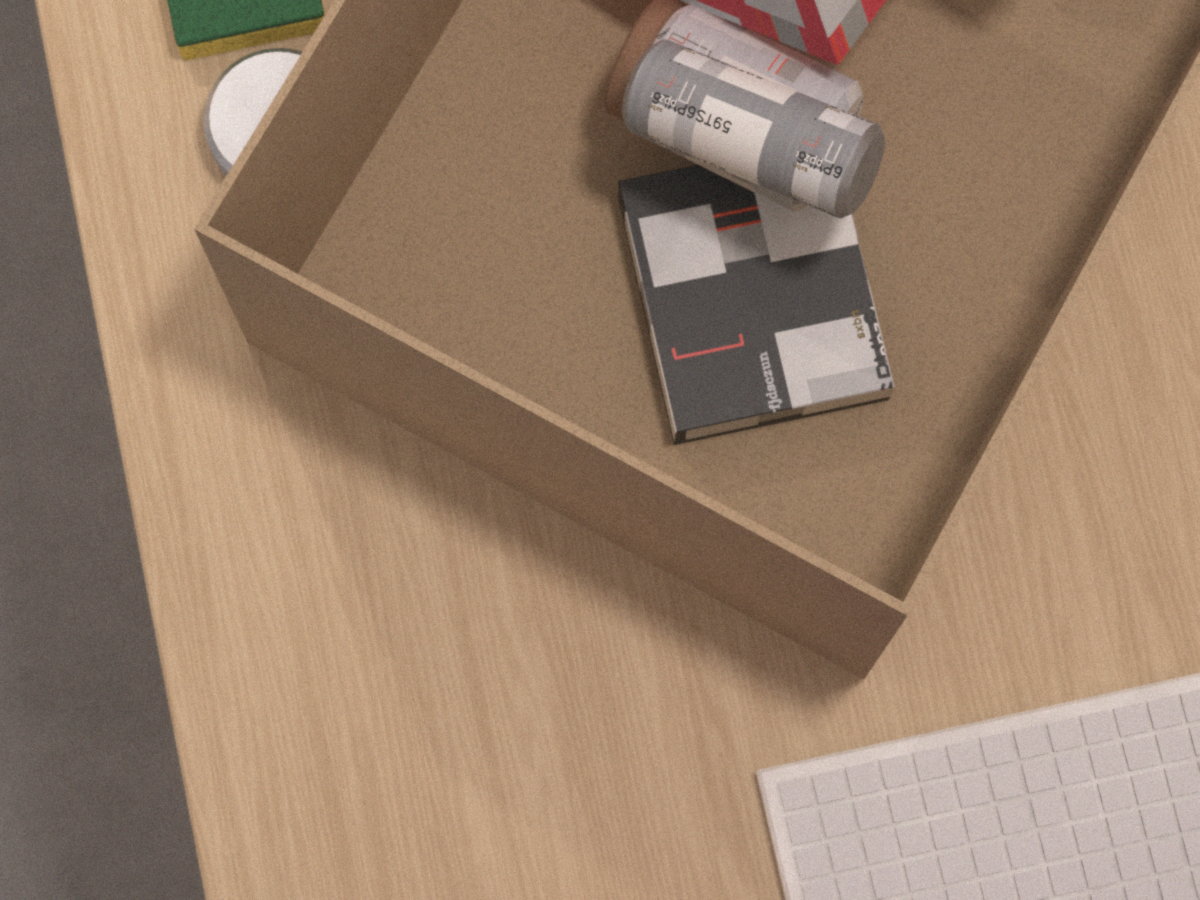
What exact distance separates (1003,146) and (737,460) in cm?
24.5

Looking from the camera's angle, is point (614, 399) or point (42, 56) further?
point (42, 56)

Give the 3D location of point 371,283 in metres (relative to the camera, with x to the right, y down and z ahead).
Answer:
(-0.132, -0.096, 1.598)

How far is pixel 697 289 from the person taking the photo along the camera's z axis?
1564mm

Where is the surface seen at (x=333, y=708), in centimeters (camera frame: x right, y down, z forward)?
(-14.8, 14.4, 154.7)

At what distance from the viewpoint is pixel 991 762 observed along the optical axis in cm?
152.4

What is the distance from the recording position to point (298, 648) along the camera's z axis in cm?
155.4

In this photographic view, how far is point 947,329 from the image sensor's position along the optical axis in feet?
5.227

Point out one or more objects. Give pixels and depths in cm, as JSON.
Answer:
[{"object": "box", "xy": [749, 305], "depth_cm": 156.2}]

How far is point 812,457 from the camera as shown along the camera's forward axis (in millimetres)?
1576

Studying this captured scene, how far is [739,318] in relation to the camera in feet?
5.120

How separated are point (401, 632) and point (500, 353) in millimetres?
170

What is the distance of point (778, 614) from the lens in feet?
4.943

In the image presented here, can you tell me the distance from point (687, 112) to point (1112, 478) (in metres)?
0.333

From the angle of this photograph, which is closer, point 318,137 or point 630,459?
point 630,459

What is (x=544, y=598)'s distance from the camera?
1.561 metres

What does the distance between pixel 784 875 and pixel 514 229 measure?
15.75 inches

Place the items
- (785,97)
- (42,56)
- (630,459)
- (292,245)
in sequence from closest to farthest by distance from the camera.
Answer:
(630,459) < (785,97) < (292,245) < (42,56)
